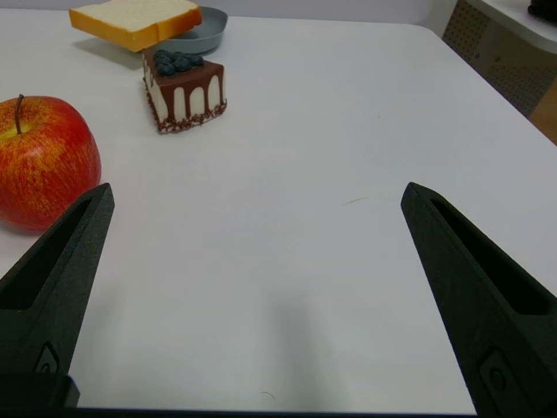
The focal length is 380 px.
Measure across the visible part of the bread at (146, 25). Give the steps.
Physical size ≈ 14.4 cm
Edges: (72, 25), (194, 25)
Size in pixels = 194 - 72 = 122 px
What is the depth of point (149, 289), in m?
0.216
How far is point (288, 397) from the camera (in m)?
0.175
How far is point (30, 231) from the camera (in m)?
0.245
